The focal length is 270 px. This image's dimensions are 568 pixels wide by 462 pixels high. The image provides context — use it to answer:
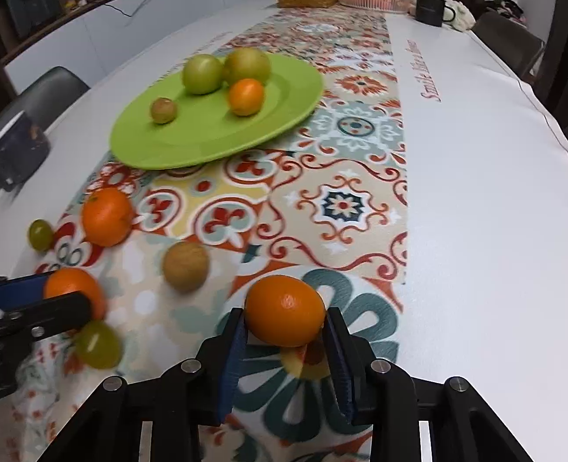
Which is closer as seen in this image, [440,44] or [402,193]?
[402,193]

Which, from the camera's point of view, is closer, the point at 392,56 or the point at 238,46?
the point at 392,56

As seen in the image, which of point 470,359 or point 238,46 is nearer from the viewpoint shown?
point 470,359

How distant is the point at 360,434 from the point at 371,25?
0.66 metres

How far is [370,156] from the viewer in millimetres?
190

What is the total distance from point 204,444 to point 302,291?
0.09m

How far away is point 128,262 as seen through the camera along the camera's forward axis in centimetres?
15.7

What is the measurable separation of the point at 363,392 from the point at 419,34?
0.64m

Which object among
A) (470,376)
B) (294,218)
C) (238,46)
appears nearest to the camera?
(470,376)

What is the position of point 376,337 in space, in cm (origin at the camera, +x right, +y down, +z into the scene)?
(4.5, 5.2, 12.0)

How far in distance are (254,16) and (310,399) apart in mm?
804

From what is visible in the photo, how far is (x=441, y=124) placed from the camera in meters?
0.21

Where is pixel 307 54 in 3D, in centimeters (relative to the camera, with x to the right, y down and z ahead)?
(3.3, -24.8, 32.1)

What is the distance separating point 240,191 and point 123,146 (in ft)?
0.42

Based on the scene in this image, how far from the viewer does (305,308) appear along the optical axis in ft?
0.33

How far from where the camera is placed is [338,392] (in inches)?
3.08

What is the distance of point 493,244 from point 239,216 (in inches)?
6.70

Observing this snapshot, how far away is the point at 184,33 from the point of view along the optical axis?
1.767 feet

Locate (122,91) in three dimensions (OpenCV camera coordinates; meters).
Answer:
(-0.264, -0.233, 0.344)

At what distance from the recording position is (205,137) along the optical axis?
213 millimetres

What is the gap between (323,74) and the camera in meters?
0.28

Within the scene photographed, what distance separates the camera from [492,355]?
10.3cm

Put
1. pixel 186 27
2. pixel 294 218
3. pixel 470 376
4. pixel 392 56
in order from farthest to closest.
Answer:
pixel 186 27, pixel 392 56, pixel 294 218, pixel 470 376
